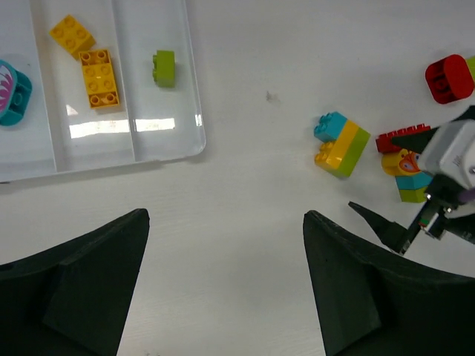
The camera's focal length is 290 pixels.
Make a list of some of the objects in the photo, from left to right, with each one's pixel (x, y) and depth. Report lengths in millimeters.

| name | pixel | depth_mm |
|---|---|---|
| white divided tray | [59, 132] | 327 |
| yellow toy brick | [71, 35] | 311 |
| yellow toy brick | [97, 67] | 316 |
| green toy brick | [163, 61] | 319 |
| teal toy block | [330, 126] | 359 |
| yellow toy brick | [331, 155] | 359 |
| blue yellow green block | [344, 142] | 362 |
| green toy brick | [357, 146] | 365 |
| red toy brick | [449, 79] | 389 |

